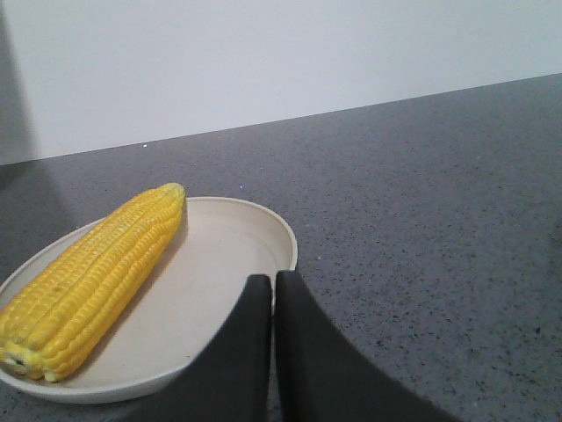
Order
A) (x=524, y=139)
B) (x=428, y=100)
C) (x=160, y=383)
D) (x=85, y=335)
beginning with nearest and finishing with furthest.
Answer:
1. (x=160, y=383)
2. (x=85, y=335)
3. (x=524, y=139)
4. (x=428, y=100)

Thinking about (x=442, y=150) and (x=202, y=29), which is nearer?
(x=442, y=150)

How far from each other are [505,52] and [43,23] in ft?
2.097

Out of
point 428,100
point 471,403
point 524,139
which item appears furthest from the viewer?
point 428,100

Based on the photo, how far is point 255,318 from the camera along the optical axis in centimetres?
9.2

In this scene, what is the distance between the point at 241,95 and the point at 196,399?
0.589m

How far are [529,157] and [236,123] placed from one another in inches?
15.22

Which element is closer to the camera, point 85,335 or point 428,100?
point 85,335

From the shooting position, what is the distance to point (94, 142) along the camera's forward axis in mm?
639

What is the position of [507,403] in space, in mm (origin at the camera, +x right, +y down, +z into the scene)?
(95, 86, 177)

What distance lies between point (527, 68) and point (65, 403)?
0.700 metres

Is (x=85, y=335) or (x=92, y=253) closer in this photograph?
(x=85, y=335)

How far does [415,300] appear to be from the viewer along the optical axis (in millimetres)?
237

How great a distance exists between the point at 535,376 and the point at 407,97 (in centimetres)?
51.0

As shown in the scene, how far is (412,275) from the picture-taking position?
0.843 ft

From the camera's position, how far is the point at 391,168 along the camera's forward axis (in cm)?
40.0

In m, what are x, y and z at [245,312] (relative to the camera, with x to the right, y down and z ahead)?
(-0.006, 0.027, 0.095)

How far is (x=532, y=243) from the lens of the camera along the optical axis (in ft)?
0.889

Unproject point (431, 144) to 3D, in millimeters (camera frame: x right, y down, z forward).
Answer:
(160, -46, 440)

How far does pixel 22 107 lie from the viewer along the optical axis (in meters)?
0.614

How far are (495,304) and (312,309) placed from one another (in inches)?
6.86

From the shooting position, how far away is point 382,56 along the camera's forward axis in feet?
2.042

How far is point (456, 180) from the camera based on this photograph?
36.0cm
